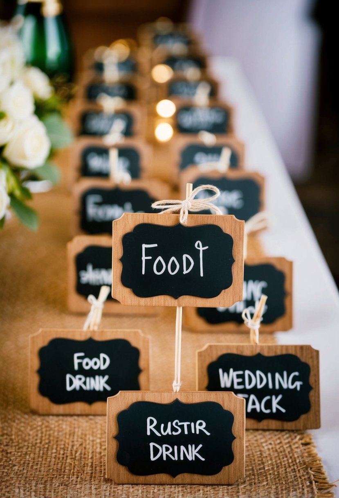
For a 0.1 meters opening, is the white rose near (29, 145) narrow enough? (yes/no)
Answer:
yes
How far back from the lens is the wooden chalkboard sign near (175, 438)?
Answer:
0.609 meters
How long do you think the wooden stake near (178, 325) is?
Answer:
0.158 meters
